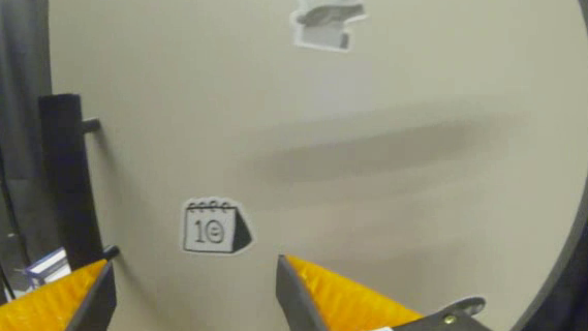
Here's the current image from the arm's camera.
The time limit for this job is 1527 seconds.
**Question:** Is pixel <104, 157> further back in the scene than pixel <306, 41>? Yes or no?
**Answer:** yes

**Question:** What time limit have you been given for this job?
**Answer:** The time limit for this job is 1527 seconds.

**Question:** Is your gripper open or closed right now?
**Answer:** My gripper is open, with a wide gap between its two fingers.

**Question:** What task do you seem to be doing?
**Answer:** I seem to be moving near a pale panel with a dark handle, perhaps to open or close it, but the exact task isn't clear.

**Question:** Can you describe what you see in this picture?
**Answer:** I see a pale, smooth panel with a few stickers on it, including one of a calendar, a dark upright handle on the left, and two orange-padded gripper fingers at the bottom.

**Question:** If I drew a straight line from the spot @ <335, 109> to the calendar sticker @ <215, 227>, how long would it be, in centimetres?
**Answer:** 9.4 cm

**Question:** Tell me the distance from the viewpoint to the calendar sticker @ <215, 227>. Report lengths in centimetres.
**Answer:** 17.9 cm

